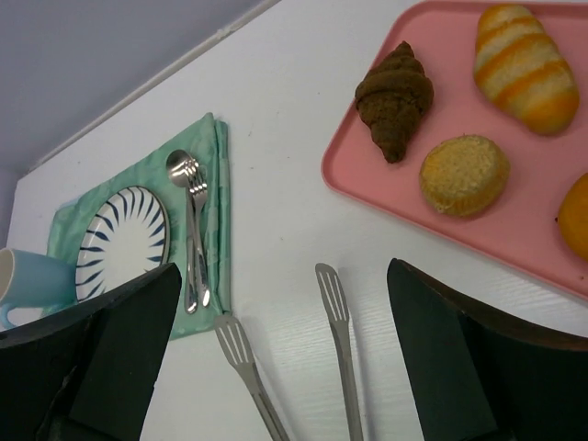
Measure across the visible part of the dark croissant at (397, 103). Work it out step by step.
Actual size: about 6.5 cm
Opposite edges: (367, 125), (430, 81)
Size in the image = sqrt((430 - 367)^2 + (125 - 81)^2) = 77 px
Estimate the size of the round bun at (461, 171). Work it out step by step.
Actual size: about 6.2 cm
Opposite edges: (440, 143), (488, 207)
Size in the image = sqrt((488 - 440)^2 + (207 - 143)^2) = 80 px
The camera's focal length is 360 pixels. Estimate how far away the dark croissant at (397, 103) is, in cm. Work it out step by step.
Depth = focal length * actual size / size in the image = 360 * 6.5 / 77 = 30.4 cm
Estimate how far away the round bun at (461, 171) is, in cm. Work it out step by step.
Depth = focal length * actual size / size in the image = 360 * 6.2 / 80 = 27.9 cm
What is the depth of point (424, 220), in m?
0.315
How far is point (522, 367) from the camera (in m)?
0.062
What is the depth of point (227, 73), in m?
0.522
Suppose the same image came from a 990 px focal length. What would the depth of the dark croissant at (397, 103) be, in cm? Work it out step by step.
Depth = focal length * actual size / size in the image = 990 * 6.5 / 77 = 83.6 cm
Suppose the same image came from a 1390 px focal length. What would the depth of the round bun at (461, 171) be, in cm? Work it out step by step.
Depth = focal length * actual size / size in the image = 1390 * 6.2 / 80 = 107.7 cm
